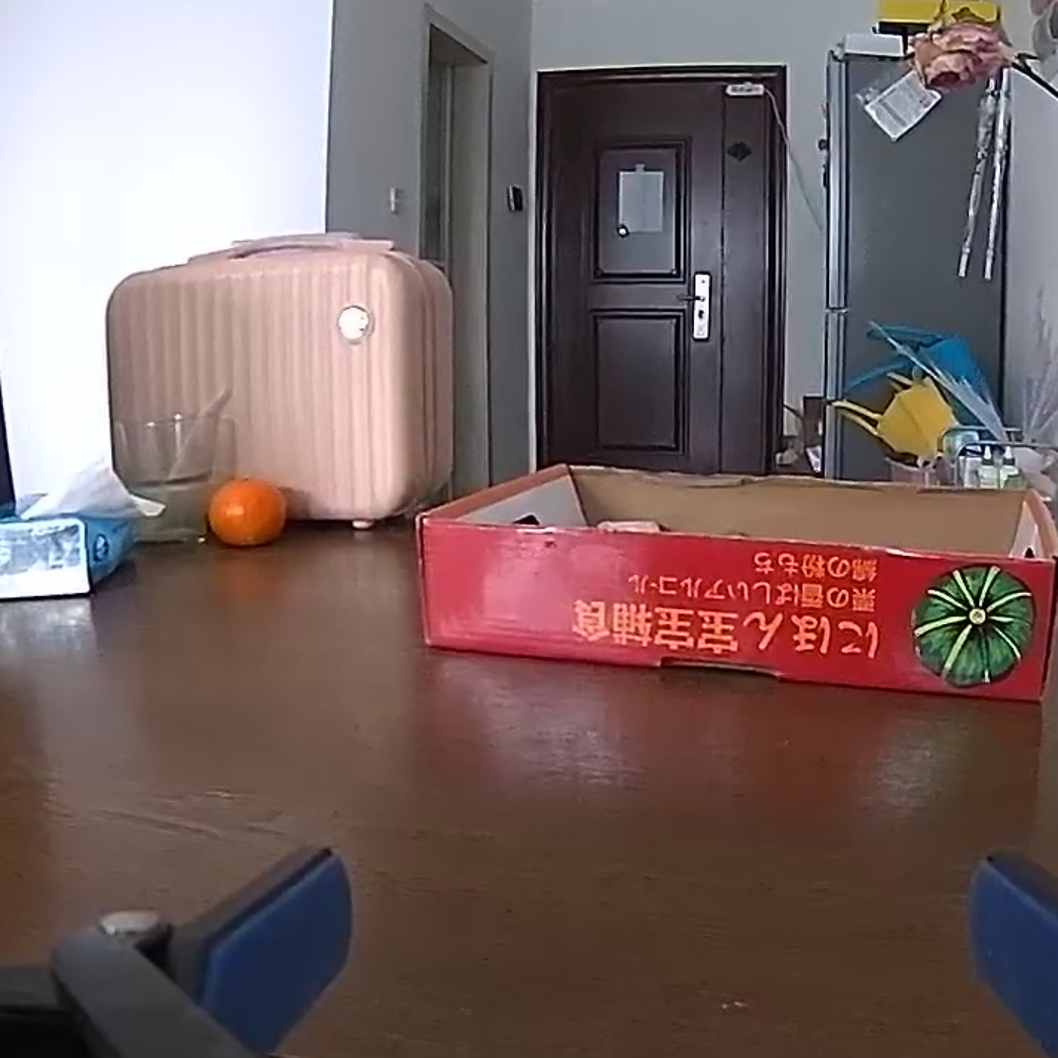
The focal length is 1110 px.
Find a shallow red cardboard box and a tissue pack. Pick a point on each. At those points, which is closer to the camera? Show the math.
Shallow red cardboard box: at (737, 632), depth: about 54.3 cm
Tissue pack: at (45, 552), depth: about 68.7 cm
Compare the depths: 54.3 < 68.7
Closer to the camera: shallow red cardboard box
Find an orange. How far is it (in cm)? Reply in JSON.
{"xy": [247, 511], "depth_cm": 84.1}
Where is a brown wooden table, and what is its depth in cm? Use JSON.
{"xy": [661, 797], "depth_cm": 41.2}
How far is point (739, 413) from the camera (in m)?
5.190
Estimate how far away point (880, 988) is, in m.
0.291
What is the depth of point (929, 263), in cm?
326.8
